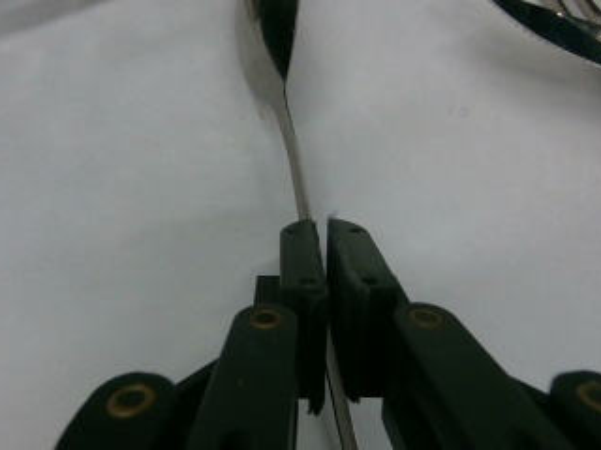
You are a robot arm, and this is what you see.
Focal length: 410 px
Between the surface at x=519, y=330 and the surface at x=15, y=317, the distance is 14.4 centimeters.
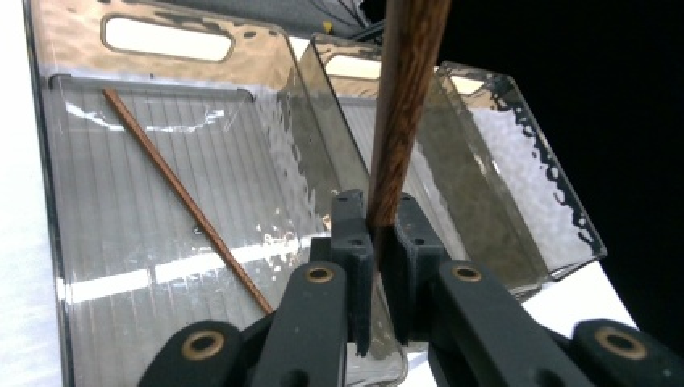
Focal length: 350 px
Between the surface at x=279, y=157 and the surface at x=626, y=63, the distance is 100.5 centimeters.
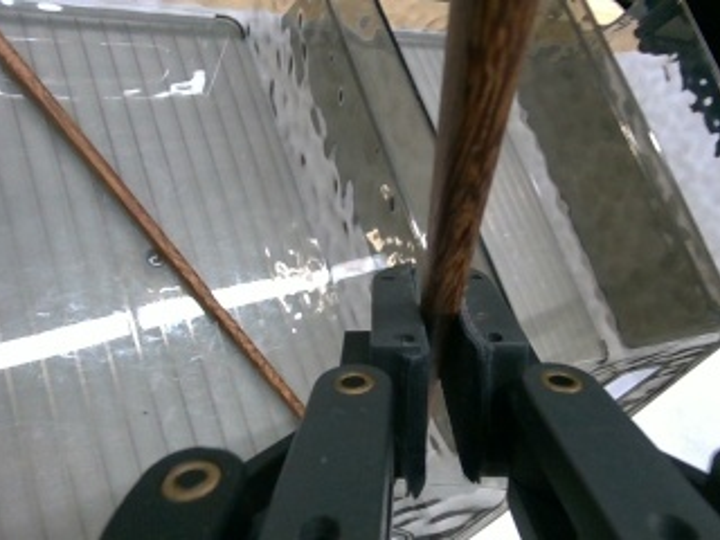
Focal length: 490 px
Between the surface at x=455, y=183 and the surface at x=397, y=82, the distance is 15.9 centimeters.
